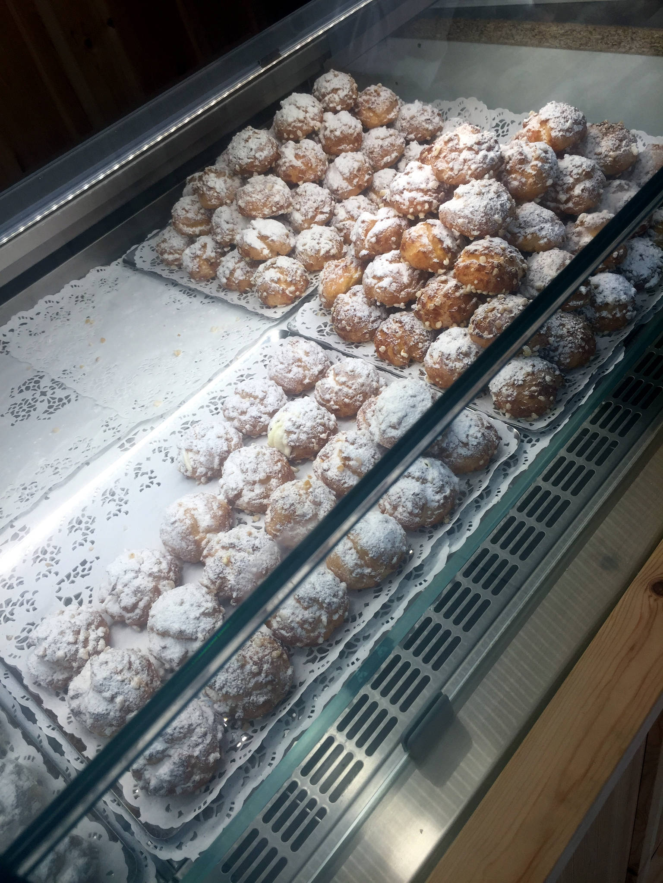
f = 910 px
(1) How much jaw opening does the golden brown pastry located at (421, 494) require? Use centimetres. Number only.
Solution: 5.9
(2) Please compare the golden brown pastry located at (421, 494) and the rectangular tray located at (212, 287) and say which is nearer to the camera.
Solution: golden brown pastry
